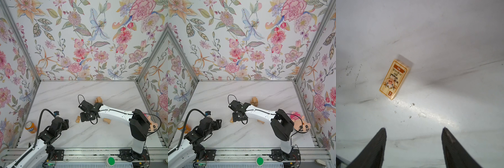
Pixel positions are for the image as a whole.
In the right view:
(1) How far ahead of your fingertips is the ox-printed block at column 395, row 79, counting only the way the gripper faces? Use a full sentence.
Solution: Projected onto the approach axis, the distance from the fingertips to the ox-printed block at column 395, row 79 comes to 3.0 in.
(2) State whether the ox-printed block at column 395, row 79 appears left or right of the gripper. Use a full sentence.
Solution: The ox-printed block at column 395, row 79 lies to the gripper's left.
